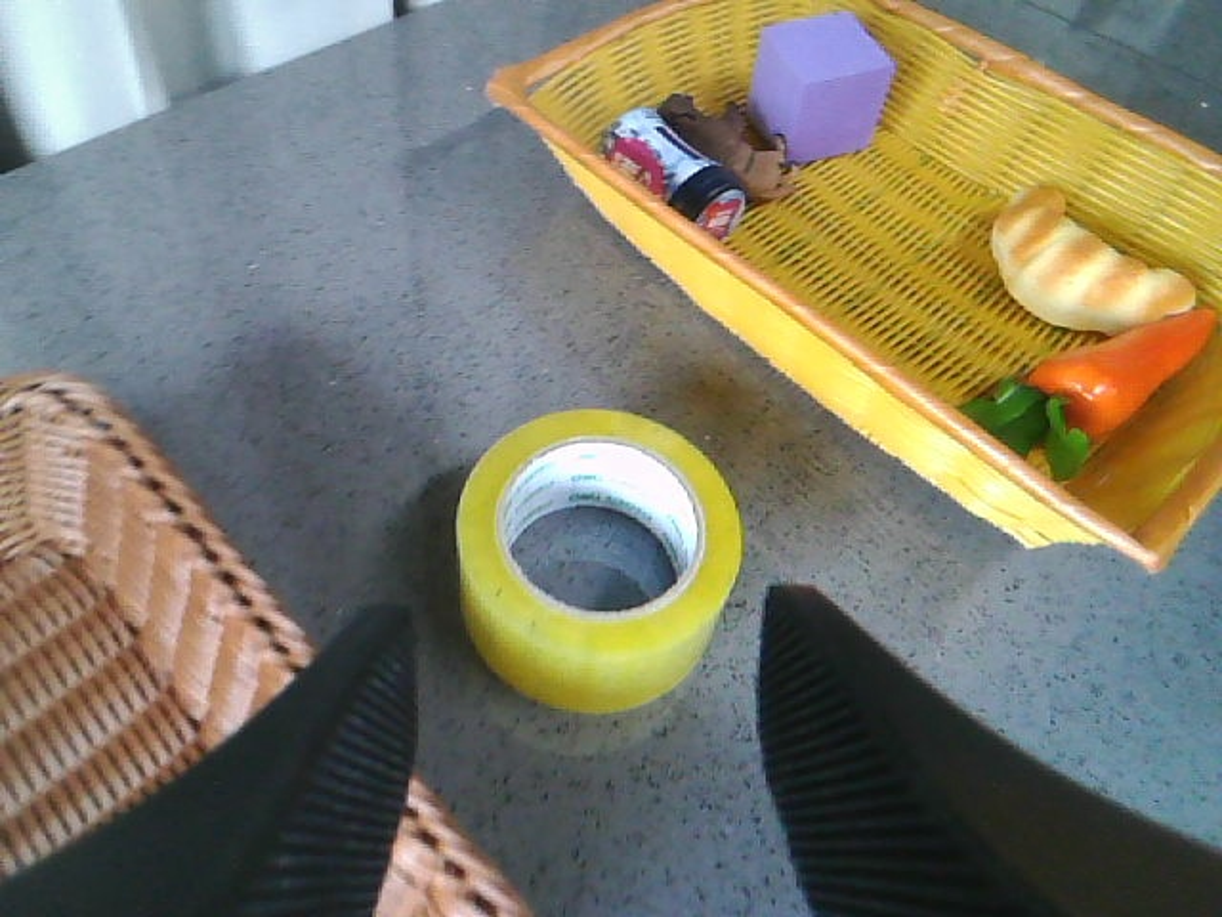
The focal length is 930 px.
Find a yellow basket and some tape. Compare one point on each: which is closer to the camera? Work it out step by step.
Yellow basket: pixel (860, 281), depth ~ 51.5 cm
Tape: pixel (569, 658), depth ~ 33.9 cm
Compare the depths: 33.9 < 51.5
Answer: tape
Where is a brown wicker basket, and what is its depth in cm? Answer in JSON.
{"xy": [146, 640], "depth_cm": 35.9}
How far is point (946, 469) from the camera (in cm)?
39.9
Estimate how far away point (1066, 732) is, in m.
0.379
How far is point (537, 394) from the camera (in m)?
0.467
